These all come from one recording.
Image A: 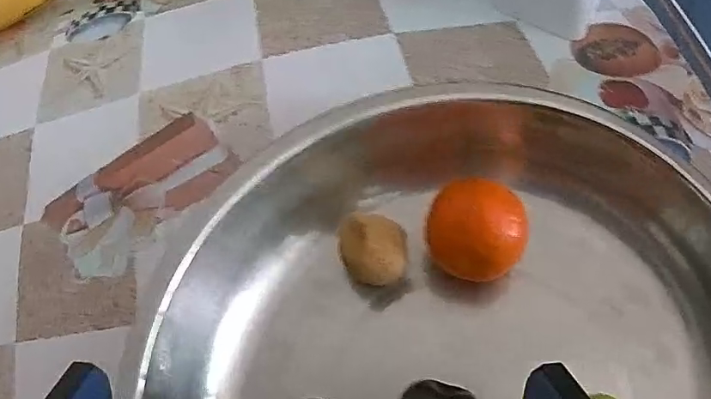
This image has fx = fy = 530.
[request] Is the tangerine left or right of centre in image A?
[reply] right
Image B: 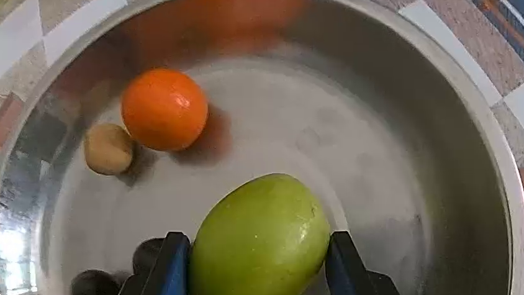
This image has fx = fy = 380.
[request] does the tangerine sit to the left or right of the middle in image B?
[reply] left
